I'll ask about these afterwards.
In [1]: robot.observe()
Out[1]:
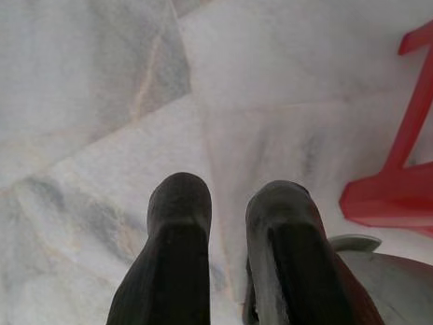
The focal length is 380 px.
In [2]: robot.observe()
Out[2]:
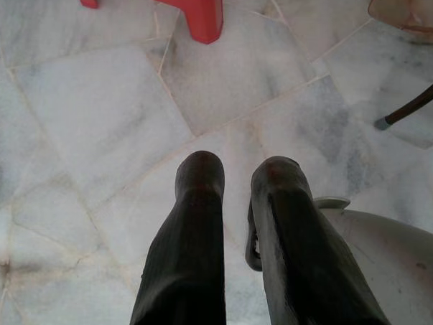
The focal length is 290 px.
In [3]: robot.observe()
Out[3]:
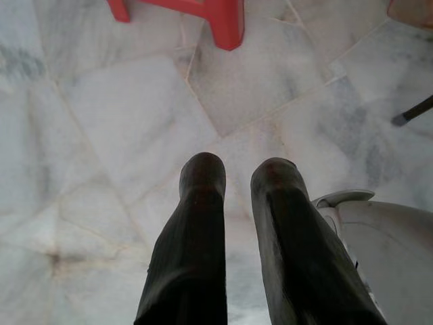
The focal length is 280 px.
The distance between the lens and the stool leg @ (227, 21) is 569 mm.
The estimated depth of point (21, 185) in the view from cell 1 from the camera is 651 mm.
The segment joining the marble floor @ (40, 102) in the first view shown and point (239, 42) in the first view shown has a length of 361 mm.
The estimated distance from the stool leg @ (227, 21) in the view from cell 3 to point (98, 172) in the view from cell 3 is 469 mm.
